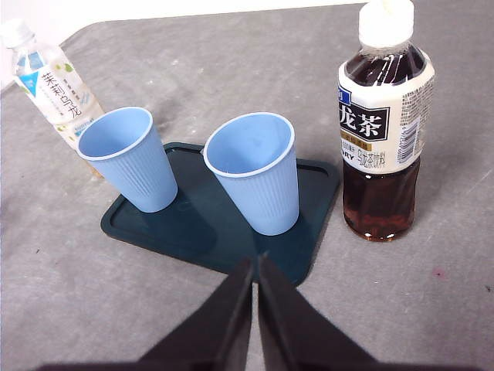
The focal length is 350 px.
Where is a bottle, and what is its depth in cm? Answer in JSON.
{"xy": [387, 81], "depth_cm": 21.0}
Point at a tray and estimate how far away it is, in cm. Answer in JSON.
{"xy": [201, 231], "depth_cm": 38.8}
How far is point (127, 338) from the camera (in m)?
0.329
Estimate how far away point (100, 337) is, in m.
0.336
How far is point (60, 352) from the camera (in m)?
0.335
